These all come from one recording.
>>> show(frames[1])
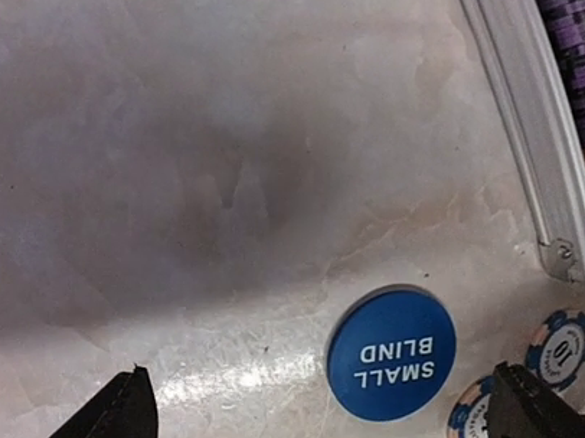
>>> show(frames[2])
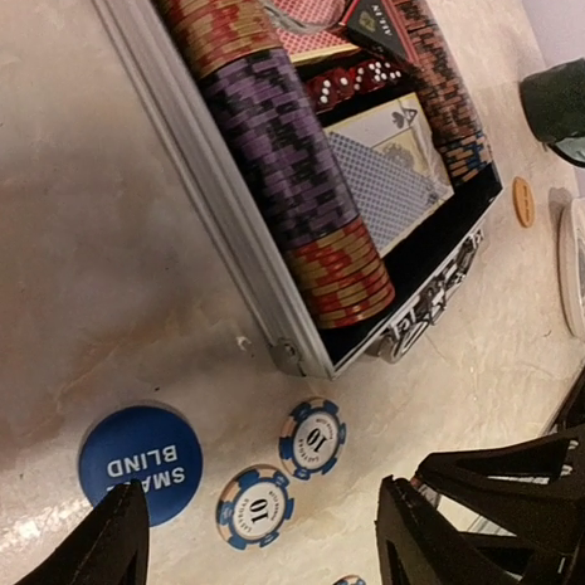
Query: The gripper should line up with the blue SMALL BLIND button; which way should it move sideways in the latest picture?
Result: left
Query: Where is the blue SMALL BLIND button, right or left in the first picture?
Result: right
